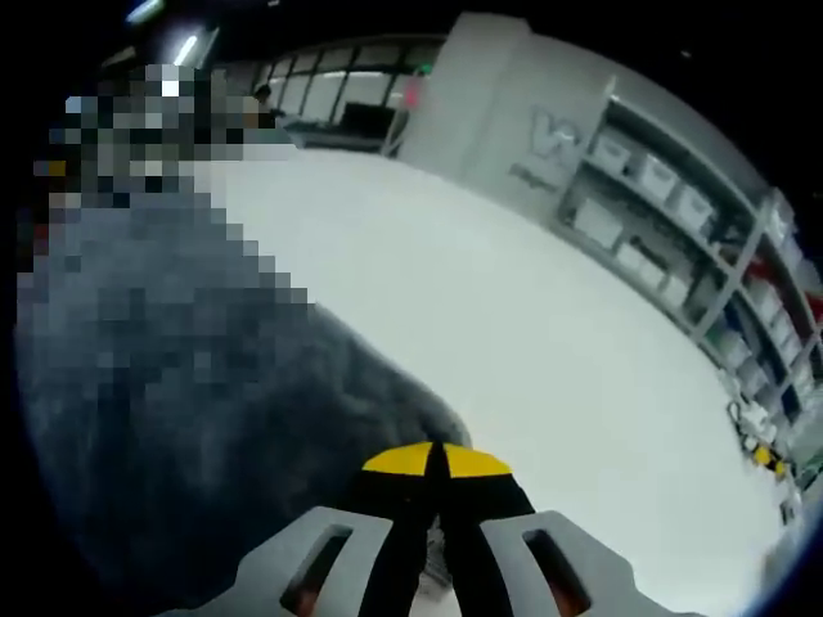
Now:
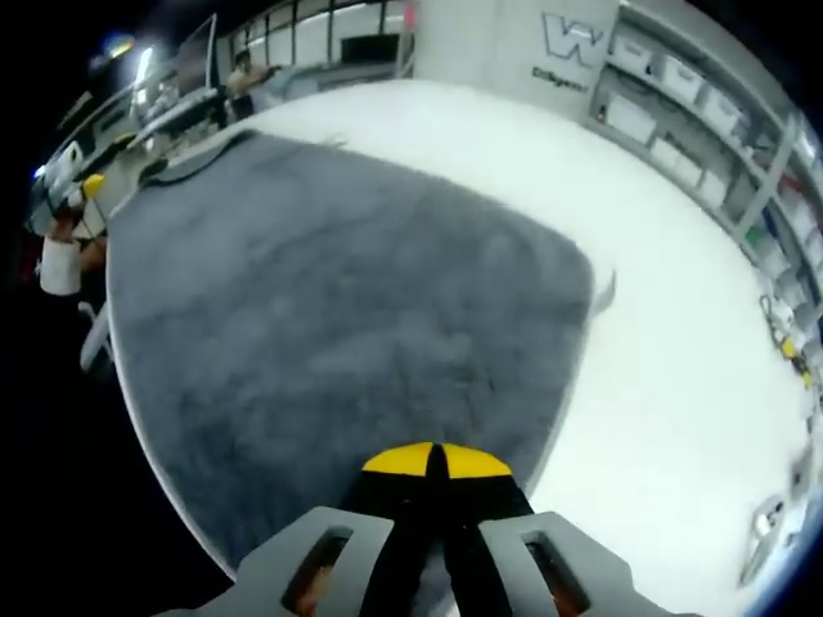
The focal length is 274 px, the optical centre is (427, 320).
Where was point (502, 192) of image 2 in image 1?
[353, 302]
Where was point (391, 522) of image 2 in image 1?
on the gripper
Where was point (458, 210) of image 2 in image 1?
[254, 326]
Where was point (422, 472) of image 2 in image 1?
on the gripper
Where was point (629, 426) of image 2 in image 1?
out of view
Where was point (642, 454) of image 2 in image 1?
out of view
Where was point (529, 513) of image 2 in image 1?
on the gripper
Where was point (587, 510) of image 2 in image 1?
out of view
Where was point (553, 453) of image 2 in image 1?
out of view
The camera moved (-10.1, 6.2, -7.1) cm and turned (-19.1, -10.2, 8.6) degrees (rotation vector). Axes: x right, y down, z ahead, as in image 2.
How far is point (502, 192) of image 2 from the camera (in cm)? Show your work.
Same point in image 1: (353, 302)
Lens distortion: too large to triangulate
Estimated depth ≈ 25.0 cm
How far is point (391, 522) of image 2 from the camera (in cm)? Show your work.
Same point in image 1: it moves with the camera, so can't triangulate
Estimated depth ≈ 5.6 cm
